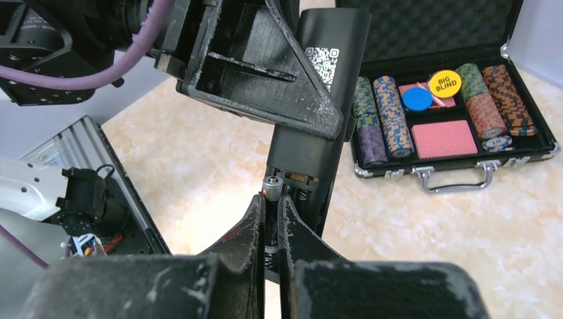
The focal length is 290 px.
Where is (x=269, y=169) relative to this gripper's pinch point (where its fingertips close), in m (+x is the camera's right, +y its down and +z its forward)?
(-0.003, -0.016, 0.008)

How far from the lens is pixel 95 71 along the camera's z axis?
0.21m

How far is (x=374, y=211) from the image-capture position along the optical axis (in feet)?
1.52

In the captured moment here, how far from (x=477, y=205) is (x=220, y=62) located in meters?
0.46

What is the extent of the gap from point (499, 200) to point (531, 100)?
17.6cm

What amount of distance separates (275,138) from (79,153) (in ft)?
2.14

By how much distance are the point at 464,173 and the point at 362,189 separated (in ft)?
0.54

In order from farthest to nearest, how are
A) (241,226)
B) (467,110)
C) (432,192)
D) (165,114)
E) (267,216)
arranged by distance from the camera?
1. (165,114)
2. (467,110)
3. (432,192)
4. (267,216)
5. (241,226)

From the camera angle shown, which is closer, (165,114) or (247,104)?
(247,104)

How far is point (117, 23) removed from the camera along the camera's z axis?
19.6 cm

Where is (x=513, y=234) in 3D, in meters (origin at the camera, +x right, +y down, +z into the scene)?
(0.337, 0.107, 0.412)

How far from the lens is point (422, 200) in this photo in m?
0.46

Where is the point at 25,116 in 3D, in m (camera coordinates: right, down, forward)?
(-0.544, -0.095, 0.602)

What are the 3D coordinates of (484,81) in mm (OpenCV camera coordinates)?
(348, -137, 488)

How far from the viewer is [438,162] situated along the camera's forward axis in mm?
443

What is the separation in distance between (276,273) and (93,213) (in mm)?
403

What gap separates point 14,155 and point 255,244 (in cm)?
80.6

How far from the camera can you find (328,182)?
5.85 inches

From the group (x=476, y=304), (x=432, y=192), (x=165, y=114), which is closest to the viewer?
(x=476, y=304)

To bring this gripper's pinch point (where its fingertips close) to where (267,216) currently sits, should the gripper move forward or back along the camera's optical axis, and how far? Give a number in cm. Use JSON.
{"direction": "back", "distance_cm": 2.1}

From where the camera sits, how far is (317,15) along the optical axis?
0.15 meters

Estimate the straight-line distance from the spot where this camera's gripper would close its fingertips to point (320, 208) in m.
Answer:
0.02

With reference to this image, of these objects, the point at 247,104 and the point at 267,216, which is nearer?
the point at 267,216

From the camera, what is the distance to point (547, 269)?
0.39 m

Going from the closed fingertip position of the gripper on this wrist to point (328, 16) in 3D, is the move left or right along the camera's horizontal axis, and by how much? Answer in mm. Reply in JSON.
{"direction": "right", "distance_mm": 29}

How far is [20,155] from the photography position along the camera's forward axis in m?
0.65
